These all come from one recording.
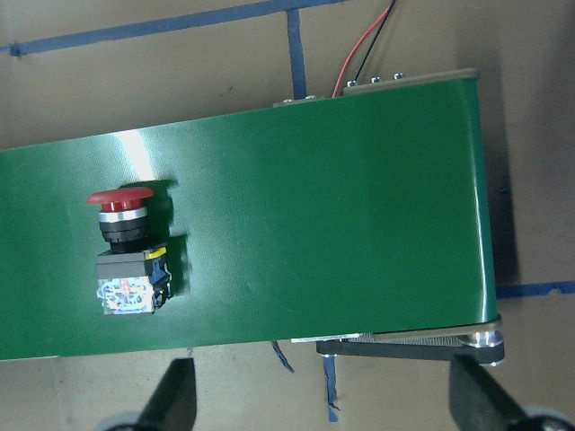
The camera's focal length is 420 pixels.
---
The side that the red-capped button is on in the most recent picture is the left.
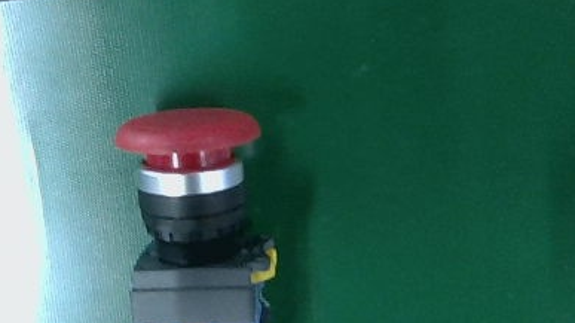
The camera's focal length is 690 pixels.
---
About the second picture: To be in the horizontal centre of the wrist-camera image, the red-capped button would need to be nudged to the right.
